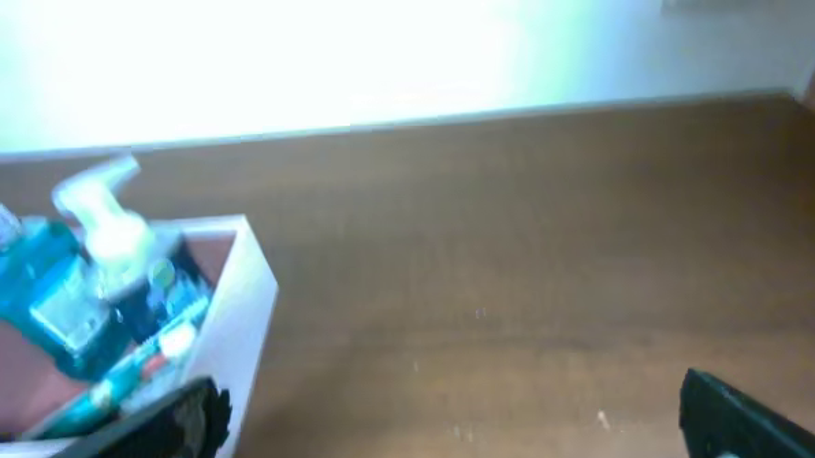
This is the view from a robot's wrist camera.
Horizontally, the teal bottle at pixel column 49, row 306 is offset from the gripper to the left.
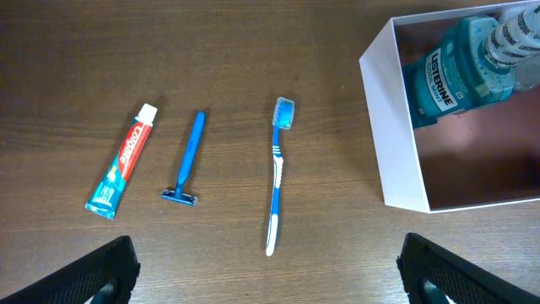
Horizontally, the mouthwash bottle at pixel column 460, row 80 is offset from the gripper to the right.
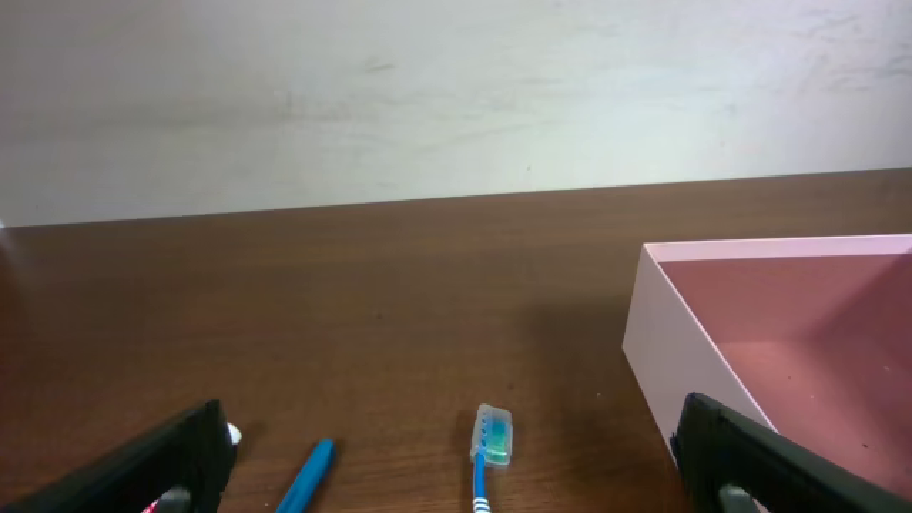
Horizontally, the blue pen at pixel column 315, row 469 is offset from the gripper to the left.
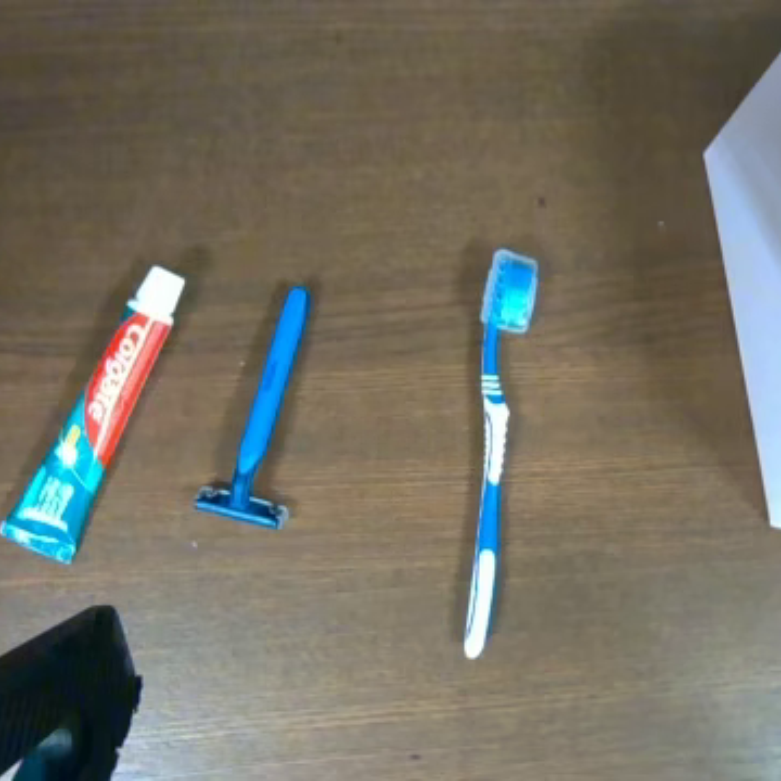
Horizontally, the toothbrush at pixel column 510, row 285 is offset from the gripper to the right.
